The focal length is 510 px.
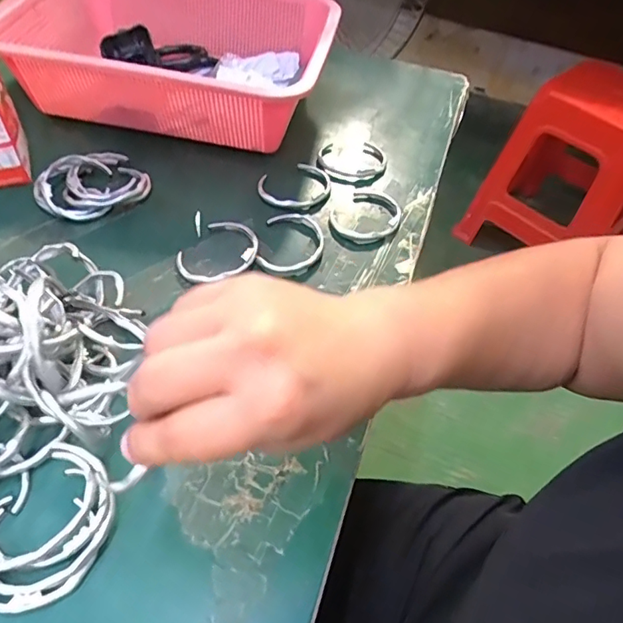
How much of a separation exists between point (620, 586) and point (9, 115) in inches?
20.00

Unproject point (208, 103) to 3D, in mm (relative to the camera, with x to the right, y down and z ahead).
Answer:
(-88, -178, 437)

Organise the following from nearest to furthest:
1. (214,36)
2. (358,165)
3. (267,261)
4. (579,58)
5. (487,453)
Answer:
(267,261) → (358,165) → (214,36) → (487,453) → (579,58)

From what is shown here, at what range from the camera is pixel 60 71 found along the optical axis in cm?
43.9

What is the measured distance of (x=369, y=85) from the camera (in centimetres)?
60.7

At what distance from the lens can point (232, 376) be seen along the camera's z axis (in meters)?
0.18

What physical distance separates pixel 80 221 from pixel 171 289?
0.11 metres

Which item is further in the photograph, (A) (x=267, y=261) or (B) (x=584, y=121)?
(B) (x=584, y=121)

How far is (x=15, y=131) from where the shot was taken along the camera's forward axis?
0.43 m

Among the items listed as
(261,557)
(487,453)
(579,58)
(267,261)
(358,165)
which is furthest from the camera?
(579,58)

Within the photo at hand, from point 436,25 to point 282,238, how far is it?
1.63m

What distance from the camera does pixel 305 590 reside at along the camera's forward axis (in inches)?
10.31

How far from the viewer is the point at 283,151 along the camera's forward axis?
488 millimetres

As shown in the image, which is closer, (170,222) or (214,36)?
(170,222)

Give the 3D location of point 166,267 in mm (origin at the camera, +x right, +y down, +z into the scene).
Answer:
(-111, -33, 390)

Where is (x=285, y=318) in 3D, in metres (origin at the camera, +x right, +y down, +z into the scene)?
(-0.010, 0.003, 0.193)

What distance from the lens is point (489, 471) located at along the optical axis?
42.00 inches

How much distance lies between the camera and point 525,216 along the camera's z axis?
4.291 feet

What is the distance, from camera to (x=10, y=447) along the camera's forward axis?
0.902ft

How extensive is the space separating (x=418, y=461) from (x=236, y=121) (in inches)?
33.40

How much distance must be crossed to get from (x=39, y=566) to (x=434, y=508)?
283 millimetres

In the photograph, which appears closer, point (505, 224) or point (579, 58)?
point (505, 224)

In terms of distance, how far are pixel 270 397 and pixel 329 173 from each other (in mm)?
338
